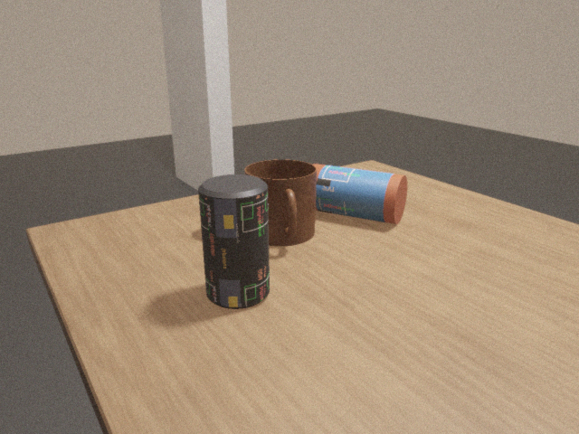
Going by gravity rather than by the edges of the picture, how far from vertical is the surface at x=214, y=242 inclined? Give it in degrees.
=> 0 deg
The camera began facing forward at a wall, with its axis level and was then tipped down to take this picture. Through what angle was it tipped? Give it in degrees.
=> 22 deg
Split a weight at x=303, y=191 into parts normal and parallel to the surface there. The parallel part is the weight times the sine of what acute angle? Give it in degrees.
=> 89 deg
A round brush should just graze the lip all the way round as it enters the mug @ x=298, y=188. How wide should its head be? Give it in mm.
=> 90 millimeters
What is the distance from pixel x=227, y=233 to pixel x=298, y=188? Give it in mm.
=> 169 millimeters
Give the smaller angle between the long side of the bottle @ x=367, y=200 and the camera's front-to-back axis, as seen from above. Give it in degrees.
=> 63 deg
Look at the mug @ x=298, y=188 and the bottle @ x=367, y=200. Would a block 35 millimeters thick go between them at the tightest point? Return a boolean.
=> false
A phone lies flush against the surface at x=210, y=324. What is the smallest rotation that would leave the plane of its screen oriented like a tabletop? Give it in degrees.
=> 0 deg
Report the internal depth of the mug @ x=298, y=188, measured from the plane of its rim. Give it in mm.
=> 87 millimeters
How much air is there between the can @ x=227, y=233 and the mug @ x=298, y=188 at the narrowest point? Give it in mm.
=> 71 millimeters
